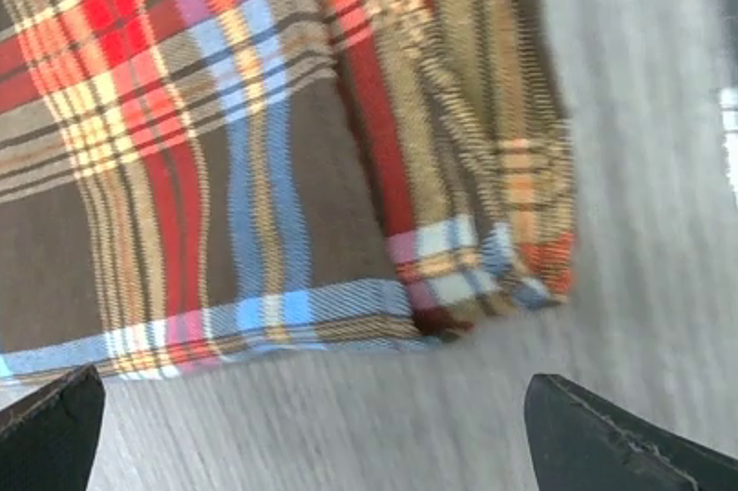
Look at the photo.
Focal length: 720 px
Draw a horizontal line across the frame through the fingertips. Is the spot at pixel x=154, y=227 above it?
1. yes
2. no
1
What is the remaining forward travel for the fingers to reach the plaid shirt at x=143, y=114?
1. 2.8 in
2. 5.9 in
1
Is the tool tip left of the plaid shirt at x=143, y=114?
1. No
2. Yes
1
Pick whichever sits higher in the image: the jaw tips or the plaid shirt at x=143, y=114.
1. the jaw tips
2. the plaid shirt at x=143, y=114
2
